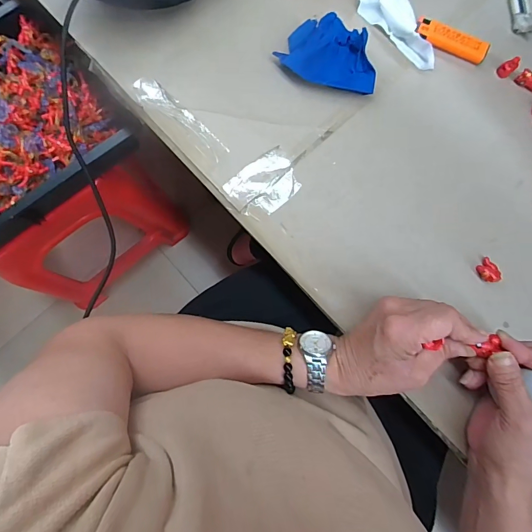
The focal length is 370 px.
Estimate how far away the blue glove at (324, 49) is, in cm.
39.8
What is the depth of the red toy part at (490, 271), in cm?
36.0
